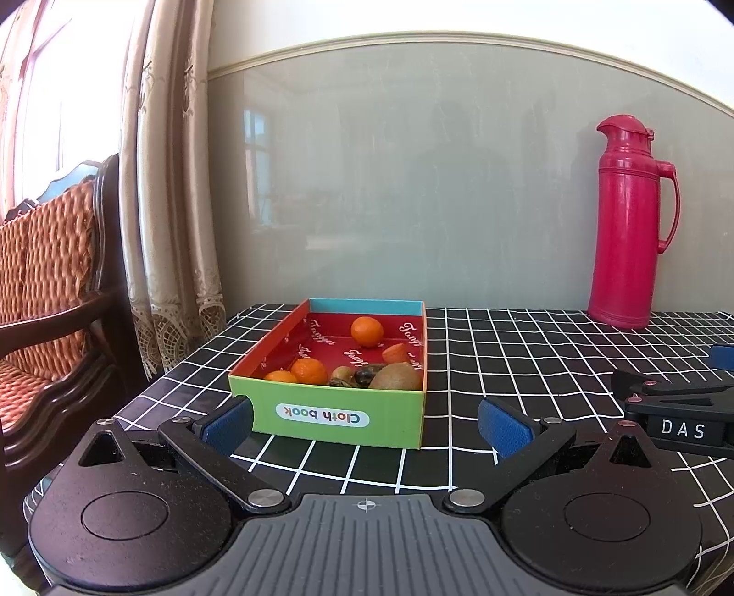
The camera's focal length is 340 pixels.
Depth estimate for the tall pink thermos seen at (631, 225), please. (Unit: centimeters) 44.7 cm.
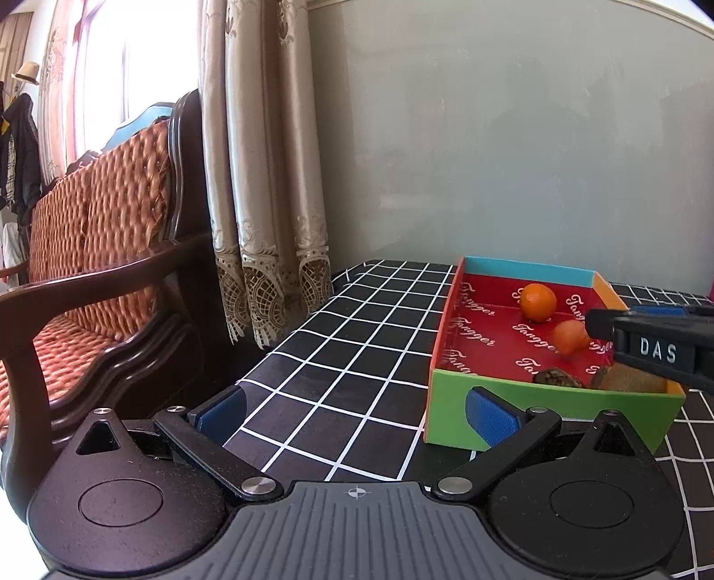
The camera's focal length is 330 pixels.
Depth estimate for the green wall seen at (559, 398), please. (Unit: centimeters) 14.6 cm.
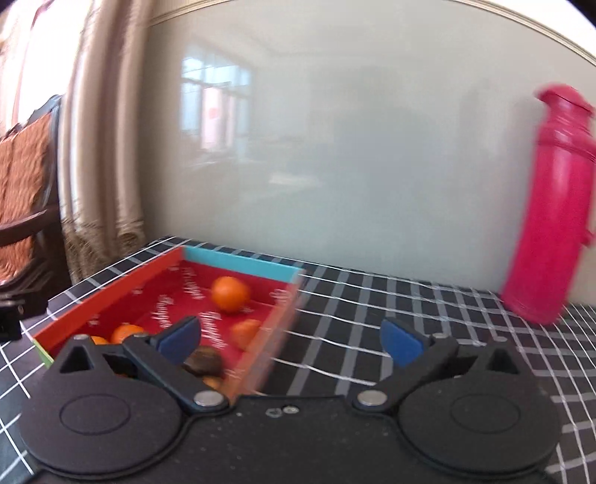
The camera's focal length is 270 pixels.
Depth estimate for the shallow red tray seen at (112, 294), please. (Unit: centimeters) 23.9 cm.
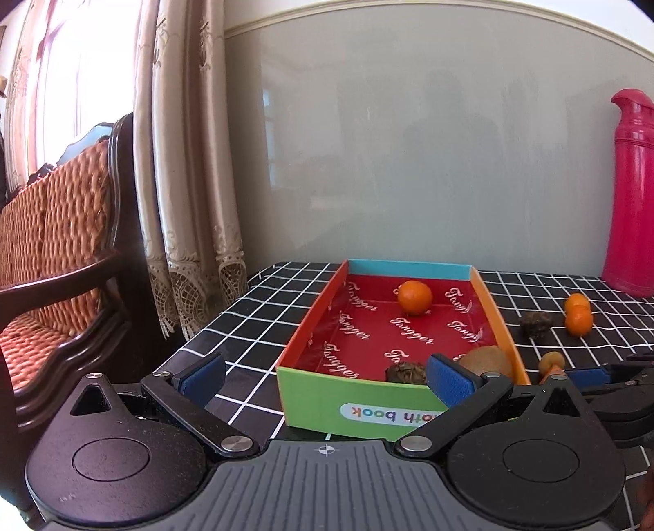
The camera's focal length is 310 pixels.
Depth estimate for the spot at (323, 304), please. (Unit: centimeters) 30.3 cm.
